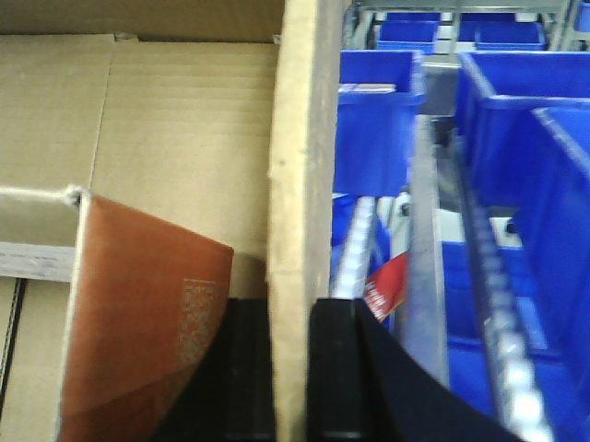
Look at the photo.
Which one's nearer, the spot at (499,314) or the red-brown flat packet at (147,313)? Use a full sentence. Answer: Comparing how far the spot at (499,314) and the red-brown flat packet at (147,313) are from the camera, the nearer is the red-brown flat packet at (147,313).
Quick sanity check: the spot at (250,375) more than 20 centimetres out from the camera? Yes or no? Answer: no
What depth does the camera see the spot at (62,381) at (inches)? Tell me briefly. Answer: The spot at (62,381) sits 4.2 inches from the camera.
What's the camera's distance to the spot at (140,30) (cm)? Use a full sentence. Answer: From the viewpoint of this photo, the spot at (140,30) is 30.7 centimetres away.
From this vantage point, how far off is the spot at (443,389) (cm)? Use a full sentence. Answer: From the viewpoint of this photo, the spot at (443,389) is 7.6 centimetres away.
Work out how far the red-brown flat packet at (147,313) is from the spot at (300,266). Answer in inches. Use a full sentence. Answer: The Euclidean distance from the red-brown flat packet at (147,313) to the spot at (300,266) measures 2.9 inches.
